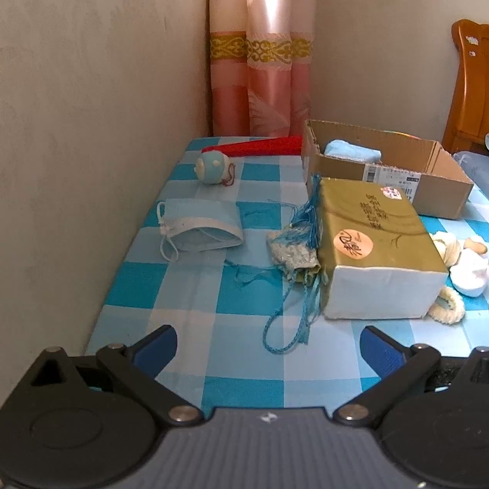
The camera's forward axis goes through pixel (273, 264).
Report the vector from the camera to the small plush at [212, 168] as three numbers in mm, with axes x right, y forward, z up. (-71, 356, 119)
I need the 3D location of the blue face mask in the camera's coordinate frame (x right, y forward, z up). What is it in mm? (-72, 264, 34)
